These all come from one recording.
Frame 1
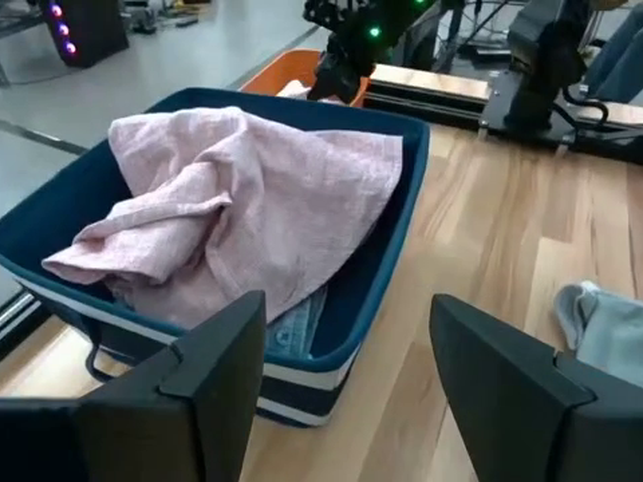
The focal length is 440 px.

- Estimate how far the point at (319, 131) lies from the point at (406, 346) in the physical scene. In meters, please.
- 0.228 m
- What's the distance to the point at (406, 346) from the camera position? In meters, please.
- 0.386 m
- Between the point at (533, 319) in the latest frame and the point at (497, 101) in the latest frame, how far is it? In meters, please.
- 0.383 m
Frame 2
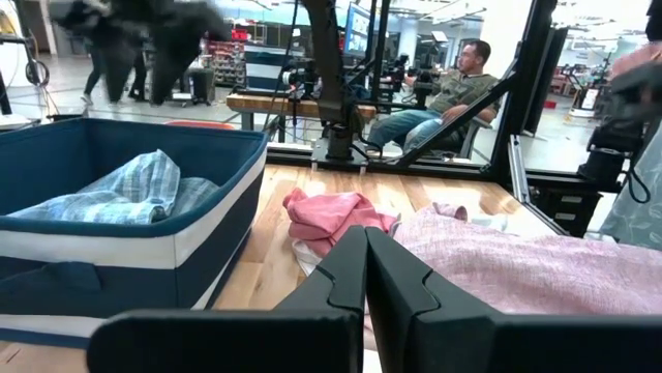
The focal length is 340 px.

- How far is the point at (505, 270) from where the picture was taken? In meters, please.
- 0.297 m
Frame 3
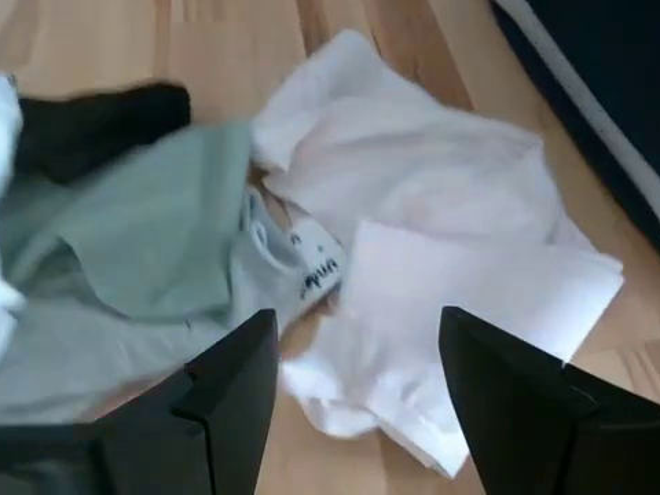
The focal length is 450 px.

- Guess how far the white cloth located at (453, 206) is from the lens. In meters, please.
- 0.204 m
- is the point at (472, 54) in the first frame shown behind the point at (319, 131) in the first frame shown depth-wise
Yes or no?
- yes
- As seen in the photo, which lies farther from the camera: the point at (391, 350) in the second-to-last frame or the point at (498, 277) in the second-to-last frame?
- the point at (498, 277) in the second-to-last frame
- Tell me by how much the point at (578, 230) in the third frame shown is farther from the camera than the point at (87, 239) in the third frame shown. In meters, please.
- 0.028 m
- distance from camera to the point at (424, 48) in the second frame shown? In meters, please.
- 3.268 m
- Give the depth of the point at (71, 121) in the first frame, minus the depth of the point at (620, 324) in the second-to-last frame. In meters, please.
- 2.384 m
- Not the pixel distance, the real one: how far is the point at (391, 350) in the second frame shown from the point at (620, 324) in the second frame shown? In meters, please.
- 0.048 m
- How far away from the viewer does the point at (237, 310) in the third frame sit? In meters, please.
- 0.174 m
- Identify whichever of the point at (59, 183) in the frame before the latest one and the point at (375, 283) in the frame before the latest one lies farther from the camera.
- the point at (59, 183) in the frame before the latest one
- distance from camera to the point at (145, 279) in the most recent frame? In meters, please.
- 0.188 m
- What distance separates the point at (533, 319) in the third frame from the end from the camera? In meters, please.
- 0.407 m
